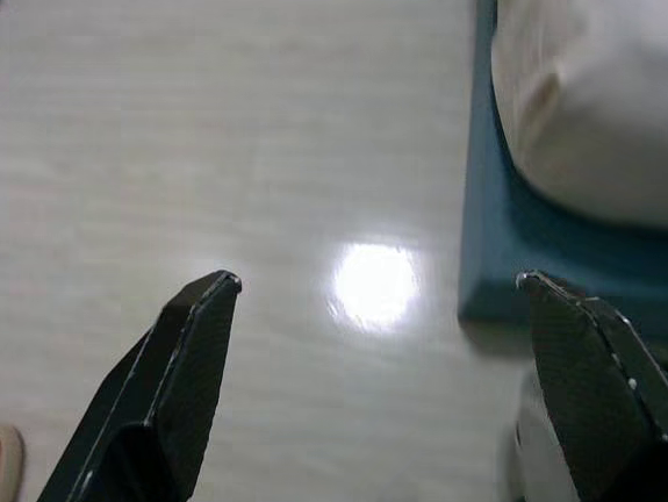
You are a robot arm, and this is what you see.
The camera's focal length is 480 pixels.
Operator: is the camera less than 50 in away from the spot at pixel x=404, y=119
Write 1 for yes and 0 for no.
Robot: 1
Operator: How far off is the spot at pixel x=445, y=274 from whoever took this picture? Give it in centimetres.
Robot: 61.7
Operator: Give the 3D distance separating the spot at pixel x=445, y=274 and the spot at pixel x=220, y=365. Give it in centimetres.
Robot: 54.9
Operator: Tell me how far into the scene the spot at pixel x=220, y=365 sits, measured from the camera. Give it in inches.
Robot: 3.7
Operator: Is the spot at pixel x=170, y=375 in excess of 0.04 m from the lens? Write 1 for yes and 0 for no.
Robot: 1
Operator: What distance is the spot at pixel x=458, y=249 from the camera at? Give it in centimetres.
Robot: 62.8
